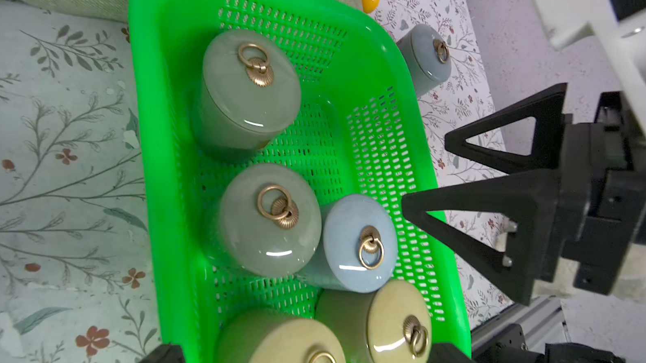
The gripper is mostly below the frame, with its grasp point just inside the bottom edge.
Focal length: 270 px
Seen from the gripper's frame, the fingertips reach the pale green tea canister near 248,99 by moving 4.6 cm to the left, 6.2 cm up and 14.1 cm forward.
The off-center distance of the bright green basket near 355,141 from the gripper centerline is 5.2 cm to the right.
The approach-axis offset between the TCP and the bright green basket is 28.4 cm.
